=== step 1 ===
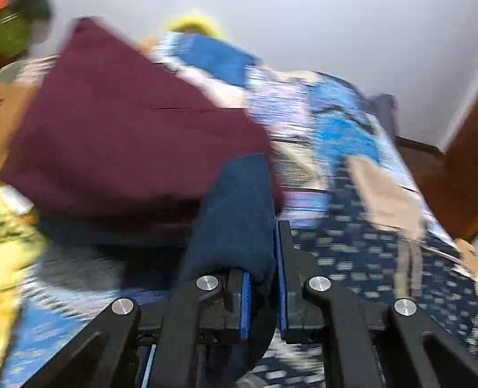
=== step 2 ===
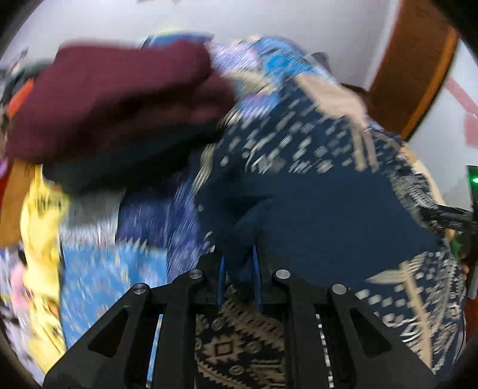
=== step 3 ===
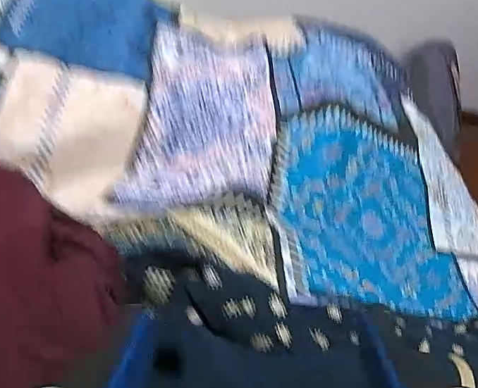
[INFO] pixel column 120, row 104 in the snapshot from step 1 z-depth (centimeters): 24.4
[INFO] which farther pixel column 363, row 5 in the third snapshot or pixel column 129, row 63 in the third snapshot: pixel column 363, row 5 in the third snapshot
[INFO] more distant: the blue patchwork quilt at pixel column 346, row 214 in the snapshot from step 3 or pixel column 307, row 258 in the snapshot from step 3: blue patchwork quilt at pixel column 346, row 214 in the snapshot from step 3
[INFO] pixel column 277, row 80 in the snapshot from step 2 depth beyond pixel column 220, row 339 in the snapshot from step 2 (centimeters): 20.5
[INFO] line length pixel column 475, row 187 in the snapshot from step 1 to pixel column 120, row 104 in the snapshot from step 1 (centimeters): 225.0
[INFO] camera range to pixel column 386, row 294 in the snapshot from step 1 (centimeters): 30.5
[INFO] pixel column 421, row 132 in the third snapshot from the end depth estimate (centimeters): 180.5
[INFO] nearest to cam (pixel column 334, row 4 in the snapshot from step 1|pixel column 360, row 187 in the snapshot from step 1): pixel column 360, row 187 in the snapshot from step 1
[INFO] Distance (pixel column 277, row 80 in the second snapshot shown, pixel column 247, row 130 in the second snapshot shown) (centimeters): 18.5
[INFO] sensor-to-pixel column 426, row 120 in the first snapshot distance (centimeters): 171.5
